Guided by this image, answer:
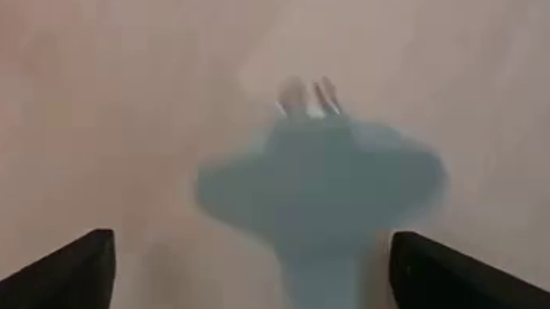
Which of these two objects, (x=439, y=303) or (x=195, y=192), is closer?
(x=439, y=303)

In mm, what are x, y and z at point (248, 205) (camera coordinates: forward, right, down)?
(129, -7, 13)

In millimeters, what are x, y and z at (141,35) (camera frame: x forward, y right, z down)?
(145, -39, -34)

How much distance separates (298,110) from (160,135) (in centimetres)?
3.7

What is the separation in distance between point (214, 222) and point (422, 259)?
53 mm

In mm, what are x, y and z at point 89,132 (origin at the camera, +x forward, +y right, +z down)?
(139, -52, -6)

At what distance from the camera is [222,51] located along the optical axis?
0.141 metres

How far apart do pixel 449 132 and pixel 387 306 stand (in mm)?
44

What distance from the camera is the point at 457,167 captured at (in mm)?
127

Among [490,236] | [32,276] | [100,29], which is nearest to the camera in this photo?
[32,276]

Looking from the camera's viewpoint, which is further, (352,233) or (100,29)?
(100,29)

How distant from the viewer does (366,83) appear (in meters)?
0.134

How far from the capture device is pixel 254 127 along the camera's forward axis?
0.440ft

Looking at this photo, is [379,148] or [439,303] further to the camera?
[379,148]

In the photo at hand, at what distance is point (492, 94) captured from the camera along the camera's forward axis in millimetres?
130

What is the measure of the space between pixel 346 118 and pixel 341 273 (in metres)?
0.038

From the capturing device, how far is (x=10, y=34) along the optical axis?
15.0 centimetres

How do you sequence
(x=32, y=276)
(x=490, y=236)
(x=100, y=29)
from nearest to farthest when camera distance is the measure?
(x=32, y=276), (x=490, y=236), (x=100, y=29)

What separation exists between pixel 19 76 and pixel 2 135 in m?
0.019

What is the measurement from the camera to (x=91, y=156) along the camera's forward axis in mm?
137

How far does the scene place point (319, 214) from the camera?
0.127 m

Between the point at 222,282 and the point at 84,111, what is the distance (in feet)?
0.204

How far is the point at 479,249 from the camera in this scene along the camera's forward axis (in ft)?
0.398
